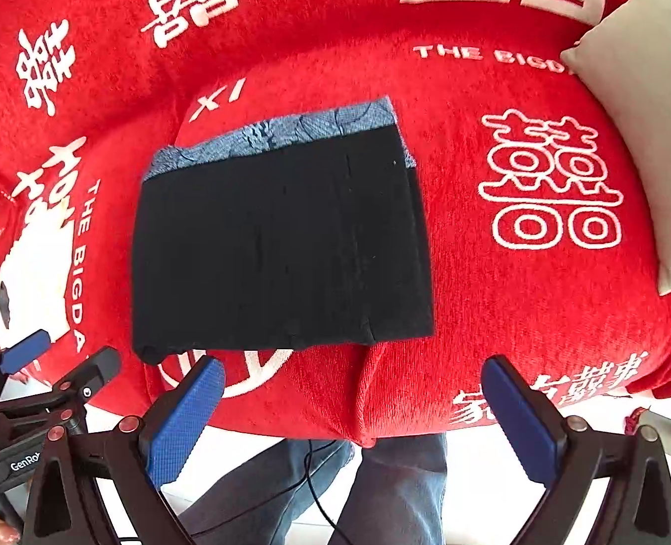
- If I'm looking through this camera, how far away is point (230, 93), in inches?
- 13.7 inches
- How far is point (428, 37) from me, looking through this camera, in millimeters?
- 297 millimeters
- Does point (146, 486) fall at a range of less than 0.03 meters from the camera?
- no
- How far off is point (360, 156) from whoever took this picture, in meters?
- 0.199 meters
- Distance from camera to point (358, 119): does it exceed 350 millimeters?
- no
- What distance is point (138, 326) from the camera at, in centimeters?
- 22.9 centimeters
